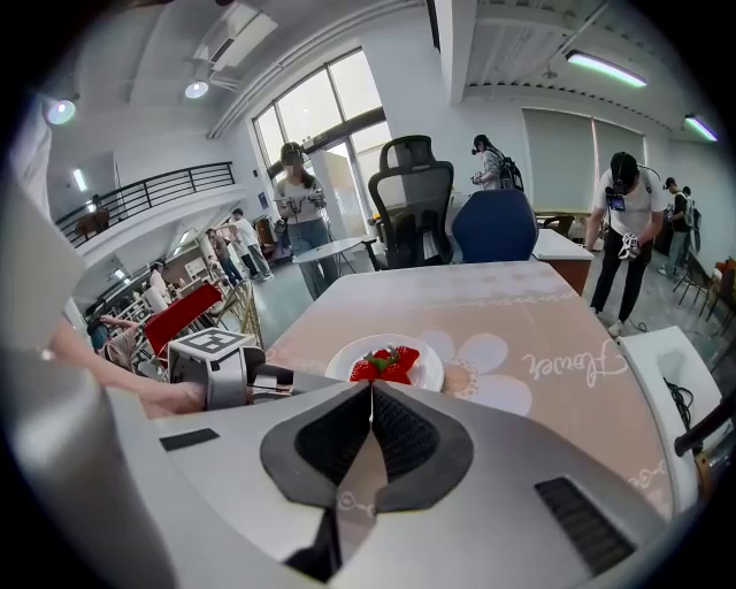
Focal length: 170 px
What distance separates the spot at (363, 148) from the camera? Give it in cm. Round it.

around 312 centimeters

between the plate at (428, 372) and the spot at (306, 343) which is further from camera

the spot at (306, 343)

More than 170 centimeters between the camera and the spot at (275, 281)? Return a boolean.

true

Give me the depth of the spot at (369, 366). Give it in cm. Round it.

around 19 centimeters

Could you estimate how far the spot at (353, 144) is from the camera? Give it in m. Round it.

around 3.11 meters

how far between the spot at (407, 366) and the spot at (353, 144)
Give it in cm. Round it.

around 450 centimeters

